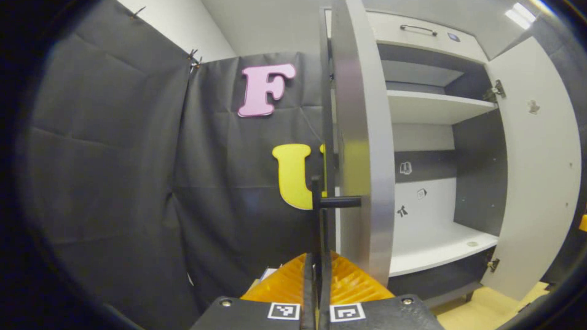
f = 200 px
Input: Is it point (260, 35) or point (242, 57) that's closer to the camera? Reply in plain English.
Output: Point (242, 57) is in front.
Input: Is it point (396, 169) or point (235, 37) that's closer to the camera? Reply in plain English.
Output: Point (396, 169) is in front.
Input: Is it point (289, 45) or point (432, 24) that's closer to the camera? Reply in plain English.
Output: Point (432, 24) is in front.
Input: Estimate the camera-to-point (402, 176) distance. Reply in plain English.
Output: Somewhere near 648 millimeters.
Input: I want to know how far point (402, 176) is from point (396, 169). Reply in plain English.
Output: I'd say 40 millimeters.
